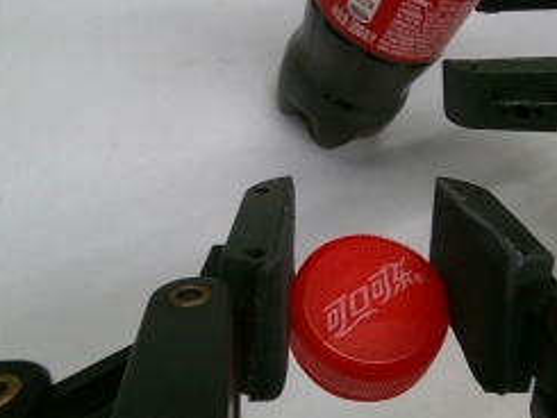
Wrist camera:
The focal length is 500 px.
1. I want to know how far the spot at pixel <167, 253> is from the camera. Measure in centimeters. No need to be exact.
20
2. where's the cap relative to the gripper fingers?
The cap is between the two gripper fingers.
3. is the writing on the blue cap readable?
The cap is red, not blue; it has white Chinese lettering.
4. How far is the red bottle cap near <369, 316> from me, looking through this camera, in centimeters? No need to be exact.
9
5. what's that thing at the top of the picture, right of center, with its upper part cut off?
It's the lower part of a cola bottle with a red label.
